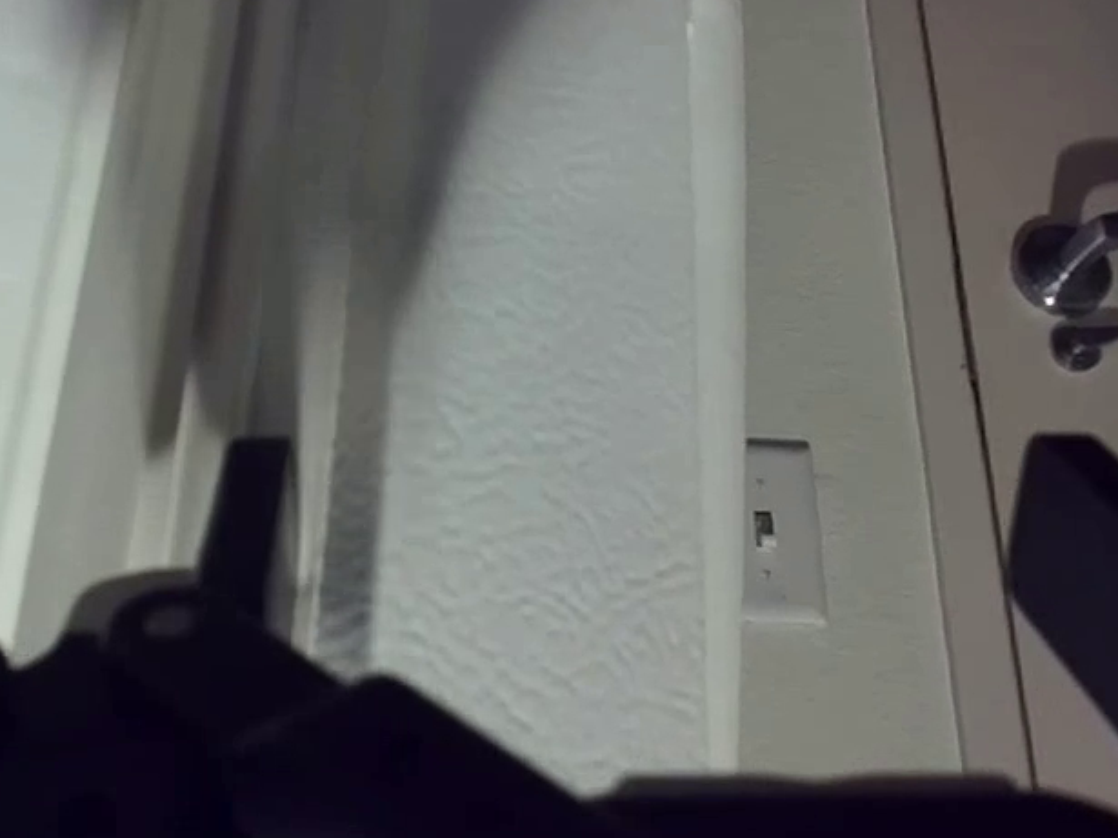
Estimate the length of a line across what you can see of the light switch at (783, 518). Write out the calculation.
Real size ~ 12.0 cm
Edge pixels: (783, 440), (783, 620)
Size in the image = 620 - 440 = 180 px
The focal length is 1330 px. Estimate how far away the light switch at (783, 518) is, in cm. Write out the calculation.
Distance from the camera = focal length * real size / size in the image = 1330 * 12.0 / 180 = 88.7 cm
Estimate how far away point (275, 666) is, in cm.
10.9
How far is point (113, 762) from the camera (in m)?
0.11
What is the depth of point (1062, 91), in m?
1.05
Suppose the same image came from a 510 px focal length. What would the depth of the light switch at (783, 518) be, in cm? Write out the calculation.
Distance from the camera = focal length * real size / size in the image = 510 * 12.0 / 180 = 34.0 cm
